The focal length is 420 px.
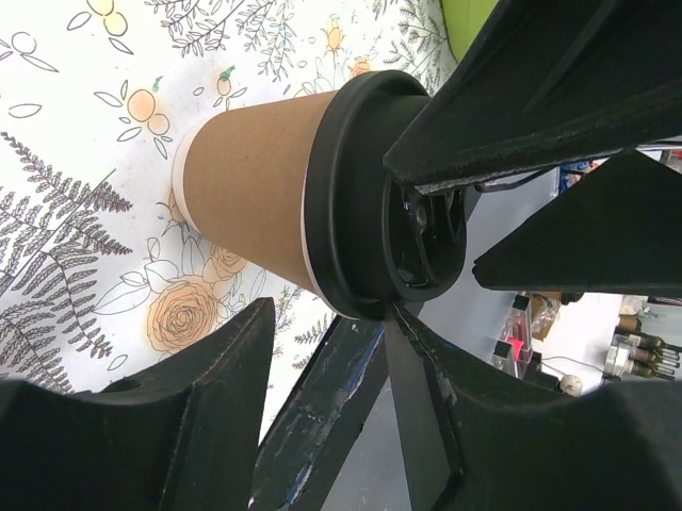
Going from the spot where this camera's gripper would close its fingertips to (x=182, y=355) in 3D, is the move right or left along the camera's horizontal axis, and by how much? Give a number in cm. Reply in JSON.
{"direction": "left", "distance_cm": 3.2}

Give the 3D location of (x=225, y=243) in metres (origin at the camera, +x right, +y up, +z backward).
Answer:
(-0.044, 0.007, -0.173)

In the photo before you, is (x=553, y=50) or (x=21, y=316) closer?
(x=553, y=50)

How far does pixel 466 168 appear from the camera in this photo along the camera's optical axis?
96 millimetres

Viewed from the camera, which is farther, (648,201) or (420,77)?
(420,77)

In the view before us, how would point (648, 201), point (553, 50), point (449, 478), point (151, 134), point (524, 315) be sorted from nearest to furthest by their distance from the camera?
point (449, 478)
point (553, 50)
point (648, 201)
point (151, 134)
point (524, 315)

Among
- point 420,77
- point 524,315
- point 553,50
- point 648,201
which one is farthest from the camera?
point 524,315

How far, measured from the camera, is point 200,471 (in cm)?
6.8

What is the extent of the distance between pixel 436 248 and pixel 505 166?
6.8 cm

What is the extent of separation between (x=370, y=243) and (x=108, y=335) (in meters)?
0.127

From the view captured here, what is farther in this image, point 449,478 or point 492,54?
point 492,54

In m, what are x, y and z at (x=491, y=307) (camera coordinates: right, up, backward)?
(0.264, -0.079, -0.690)

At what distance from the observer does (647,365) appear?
2210 millimetres

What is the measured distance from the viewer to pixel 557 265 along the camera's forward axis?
15.6 centimetres

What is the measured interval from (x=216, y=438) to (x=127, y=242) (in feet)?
0.409

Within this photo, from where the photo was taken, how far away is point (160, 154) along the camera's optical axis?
17.9cm

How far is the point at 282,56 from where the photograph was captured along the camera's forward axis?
22.1 cm

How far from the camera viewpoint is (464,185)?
0.339 feet

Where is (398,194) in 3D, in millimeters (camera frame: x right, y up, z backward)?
(20, 19, -125)

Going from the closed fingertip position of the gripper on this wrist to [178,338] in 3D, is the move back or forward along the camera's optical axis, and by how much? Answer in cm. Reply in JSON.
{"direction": "forward", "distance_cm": 5.7}

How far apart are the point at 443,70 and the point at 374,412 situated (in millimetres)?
325

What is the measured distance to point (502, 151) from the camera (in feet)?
0.295

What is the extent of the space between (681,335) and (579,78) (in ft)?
9.520

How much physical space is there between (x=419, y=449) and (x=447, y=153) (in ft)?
0.219

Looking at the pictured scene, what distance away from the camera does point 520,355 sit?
0.939m

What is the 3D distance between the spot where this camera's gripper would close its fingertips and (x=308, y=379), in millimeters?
178

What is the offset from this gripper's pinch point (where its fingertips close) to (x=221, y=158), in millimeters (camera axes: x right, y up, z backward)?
(-40, 56, -5)
